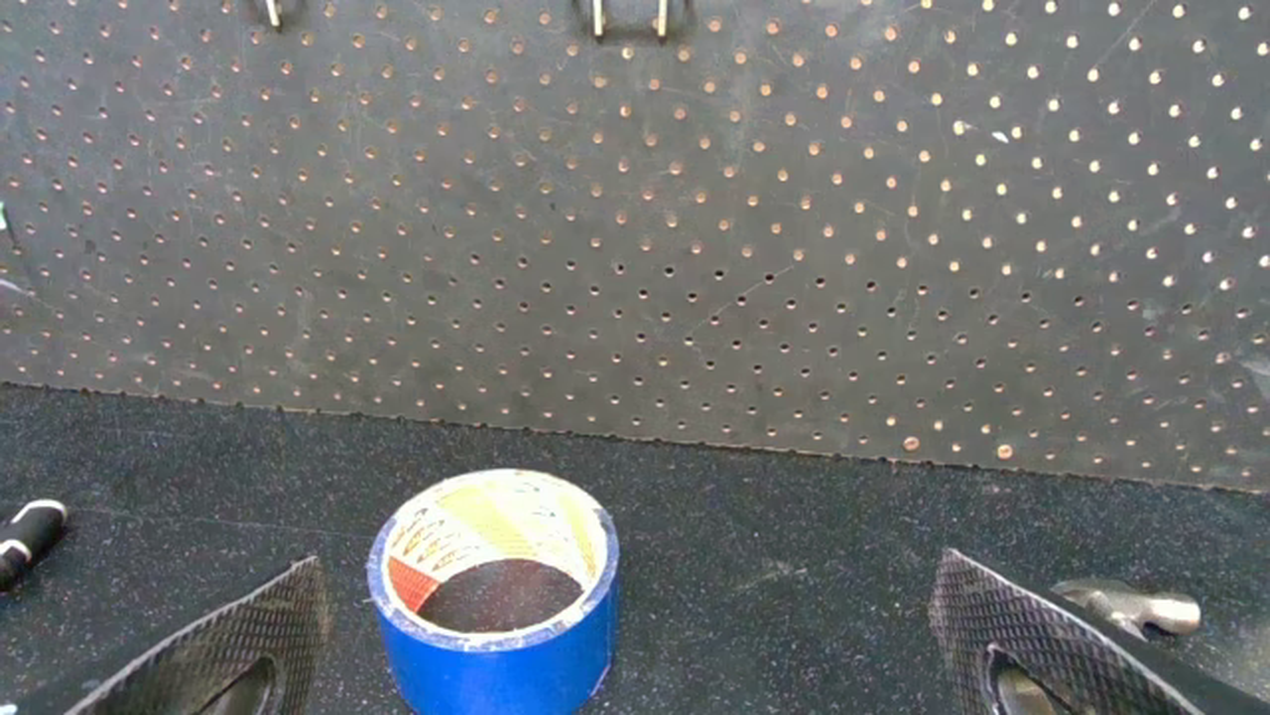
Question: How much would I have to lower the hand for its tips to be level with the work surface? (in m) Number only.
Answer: 0.157

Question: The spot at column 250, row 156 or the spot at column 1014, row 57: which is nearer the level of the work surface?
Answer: spot at column 250, row 156

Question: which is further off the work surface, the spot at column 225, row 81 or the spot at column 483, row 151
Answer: spot at column 225, row 81

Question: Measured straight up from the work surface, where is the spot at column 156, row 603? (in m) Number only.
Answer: 0.000

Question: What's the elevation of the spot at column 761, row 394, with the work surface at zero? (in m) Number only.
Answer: 0.037

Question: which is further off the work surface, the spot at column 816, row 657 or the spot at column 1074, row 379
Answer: spot at column 1074, row 379

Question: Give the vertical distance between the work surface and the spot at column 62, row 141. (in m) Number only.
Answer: 0.152

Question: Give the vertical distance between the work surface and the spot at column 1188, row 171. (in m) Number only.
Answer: 0.166

